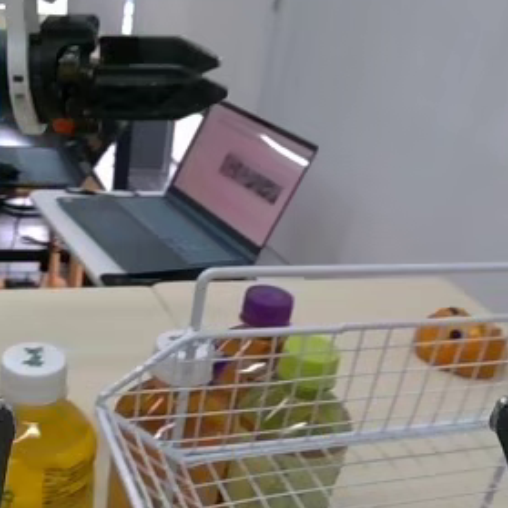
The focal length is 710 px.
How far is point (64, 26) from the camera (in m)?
0.37
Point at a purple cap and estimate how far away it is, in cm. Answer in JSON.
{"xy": [268, 306], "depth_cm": 38.8}
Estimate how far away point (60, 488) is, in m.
0.32
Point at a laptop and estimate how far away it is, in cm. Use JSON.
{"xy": [241, 173], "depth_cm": 117.2}
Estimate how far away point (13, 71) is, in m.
0.36
